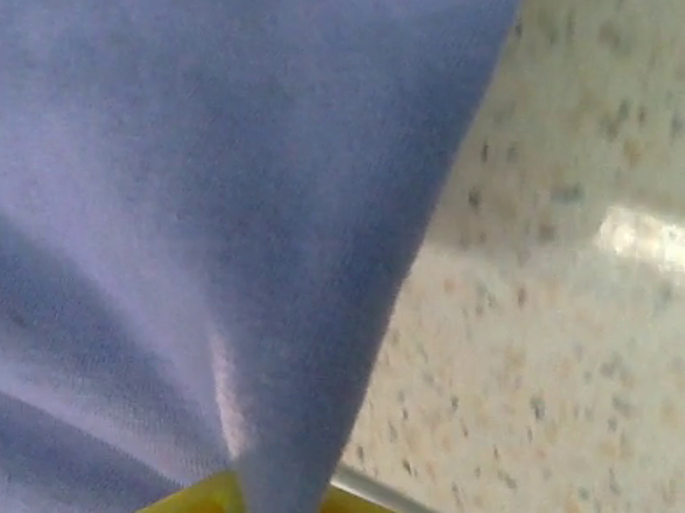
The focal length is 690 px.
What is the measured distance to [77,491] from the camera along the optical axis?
0.403 ft

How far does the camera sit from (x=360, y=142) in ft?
0.364

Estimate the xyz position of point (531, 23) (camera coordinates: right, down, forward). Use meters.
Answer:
(0.033, -0.041, 0.125)

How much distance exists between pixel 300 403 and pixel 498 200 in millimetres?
70

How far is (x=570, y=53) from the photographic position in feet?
0.408

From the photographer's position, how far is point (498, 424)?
0.165 meters

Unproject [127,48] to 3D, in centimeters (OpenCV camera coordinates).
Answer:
(-3.8, -3.6, 11.6)

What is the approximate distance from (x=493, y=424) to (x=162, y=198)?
9.6 cm

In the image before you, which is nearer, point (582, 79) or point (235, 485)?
point (235, 485)

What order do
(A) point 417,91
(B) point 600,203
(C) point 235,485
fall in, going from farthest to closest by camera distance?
(B) point 600,203
(A) point 417,91
(C) point 235,485

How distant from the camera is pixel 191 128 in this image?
116 millimetres

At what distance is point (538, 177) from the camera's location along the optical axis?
136 mm

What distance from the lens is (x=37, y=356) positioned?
0.409 ft

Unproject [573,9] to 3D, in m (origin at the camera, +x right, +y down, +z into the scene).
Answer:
(0.039, -0.042, 0.121)

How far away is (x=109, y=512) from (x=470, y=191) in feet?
0.307

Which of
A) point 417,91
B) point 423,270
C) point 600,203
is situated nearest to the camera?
point 417,91

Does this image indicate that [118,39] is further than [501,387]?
No

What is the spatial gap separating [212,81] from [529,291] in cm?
7.8

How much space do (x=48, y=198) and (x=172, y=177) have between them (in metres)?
0.029

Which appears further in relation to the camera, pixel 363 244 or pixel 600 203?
pixel 600 203

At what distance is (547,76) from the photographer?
12.8 cm

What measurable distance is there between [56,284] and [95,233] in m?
0.014

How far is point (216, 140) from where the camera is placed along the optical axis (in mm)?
115
